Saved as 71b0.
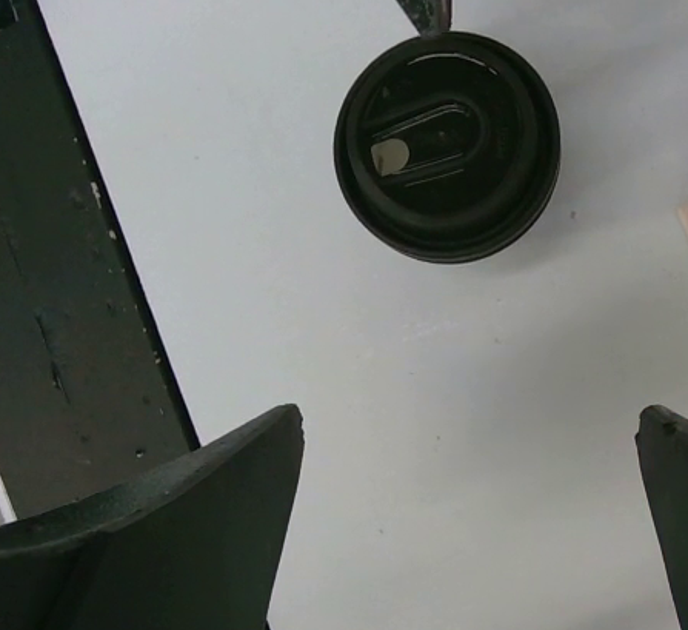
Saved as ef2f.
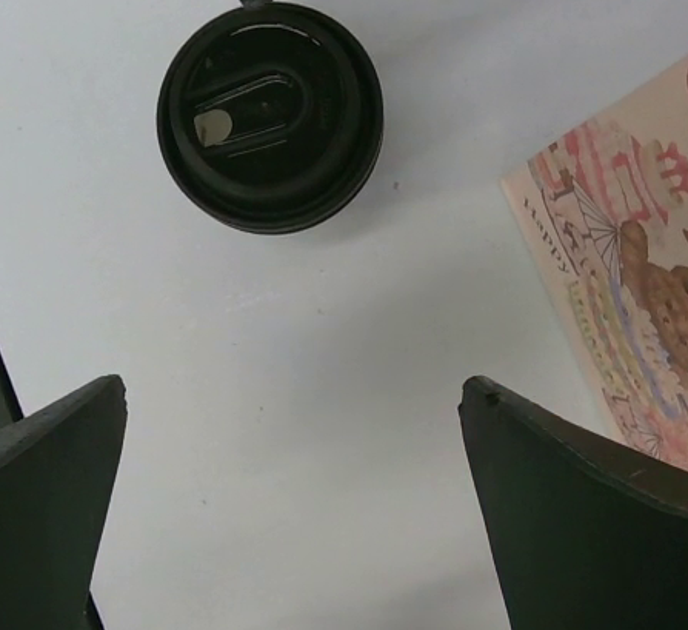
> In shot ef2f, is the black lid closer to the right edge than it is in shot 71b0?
no
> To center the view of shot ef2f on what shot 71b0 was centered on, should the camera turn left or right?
left
